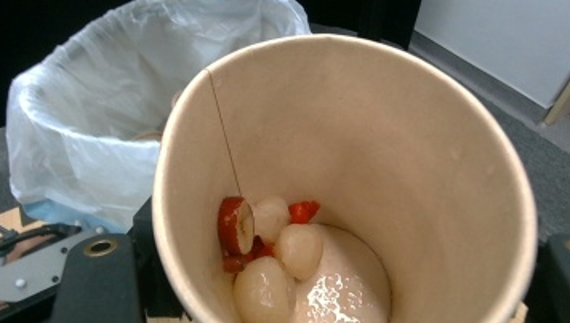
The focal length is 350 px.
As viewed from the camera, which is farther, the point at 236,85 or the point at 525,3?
the point at 525,3

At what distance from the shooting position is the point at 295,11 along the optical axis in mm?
305

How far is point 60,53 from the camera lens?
27.5 cm

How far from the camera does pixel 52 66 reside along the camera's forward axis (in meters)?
0.27

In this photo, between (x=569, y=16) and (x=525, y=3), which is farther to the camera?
(x=525, y=3)

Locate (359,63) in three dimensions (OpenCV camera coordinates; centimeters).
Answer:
(2.1, -2.8, 9.7)

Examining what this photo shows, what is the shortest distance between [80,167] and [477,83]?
1705 mm

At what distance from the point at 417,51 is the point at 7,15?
1.67 metres

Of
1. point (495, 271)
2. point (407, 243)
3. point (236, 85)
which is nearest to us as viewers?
point (495, 271)

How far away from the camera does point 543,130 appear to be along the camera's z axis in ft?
4.49

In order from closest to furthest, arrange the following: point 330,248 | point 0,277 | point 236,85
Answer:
point 236,85 < point 330,248 < point 0,277

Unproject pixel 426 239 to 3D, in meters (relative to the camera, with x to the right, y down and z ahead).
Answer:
(0.046, 0.025, 0.112)

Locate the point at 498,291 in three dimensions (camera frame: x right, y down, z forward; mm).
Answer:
(39, 24, 63)

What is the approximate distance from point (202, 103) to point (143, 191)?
5.84 inches

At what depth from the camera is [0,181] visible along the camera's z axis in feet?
4.27

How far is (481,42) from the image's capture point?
4.792ft

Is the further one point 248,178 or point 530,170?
point 530,170

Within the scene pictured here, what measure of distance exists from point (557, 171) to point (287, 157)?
147.0 cm

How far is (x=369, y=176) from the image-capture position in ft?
0.45

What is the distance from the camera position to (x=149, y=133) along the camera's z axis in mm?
374

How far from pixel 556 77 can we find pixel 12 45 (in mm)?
1888

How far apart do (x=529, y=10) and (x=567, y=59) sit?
8.88 inches

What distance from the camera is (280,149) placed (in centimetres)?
13.5
